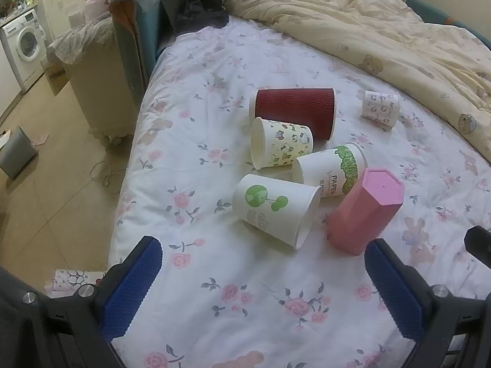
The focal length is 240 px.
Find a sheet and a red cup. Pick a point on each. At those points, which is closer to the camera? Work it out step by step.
Sheet: pixel (242, 320), depth ~ 20.4 cm
Red cup: pixel (311, 108), depth ~ 33.6 cm
Compare the depths: 20.4 < 33.6
Answer: sheet
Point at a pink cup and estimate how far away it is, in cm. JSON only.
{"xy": [372, 203], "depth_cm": 21.0}
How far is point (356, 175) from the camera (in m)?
0.277
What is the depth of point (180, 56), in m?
0.514
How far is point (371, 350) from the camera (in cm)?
17.2
